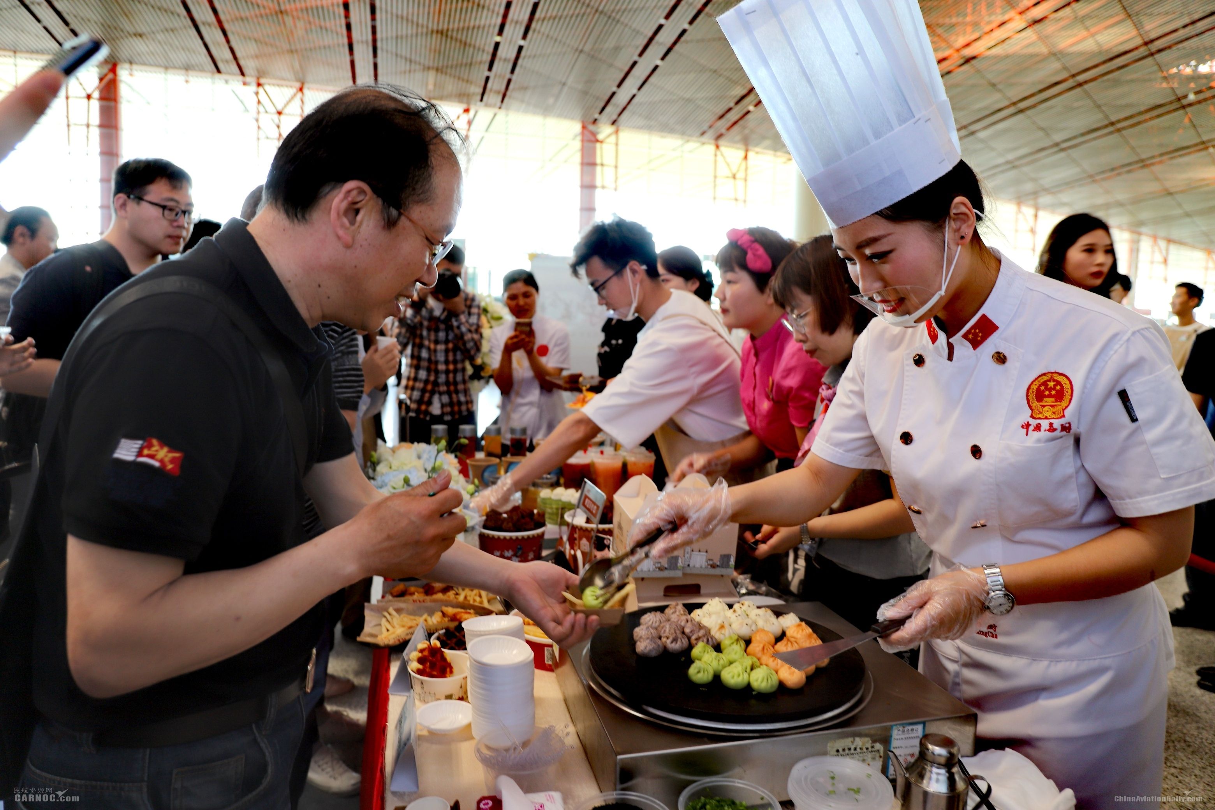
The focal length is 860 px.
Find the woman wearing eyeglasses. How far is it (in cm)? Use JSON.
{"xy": [869, 505], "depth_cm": 169.9}
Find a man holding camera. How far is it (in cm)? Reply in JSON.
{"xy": [441, 352], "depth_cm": 388.3}
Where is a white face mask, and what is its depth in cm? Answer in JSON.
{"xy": [910, 293], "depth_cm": 120.6}
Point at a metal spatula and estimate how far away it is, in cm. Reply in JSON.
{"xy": [836, 646], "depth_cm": 113.0}
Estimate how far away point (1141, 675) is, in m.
1.197
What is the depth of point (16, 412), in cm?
269.4
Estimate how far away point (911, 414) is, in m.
1.305
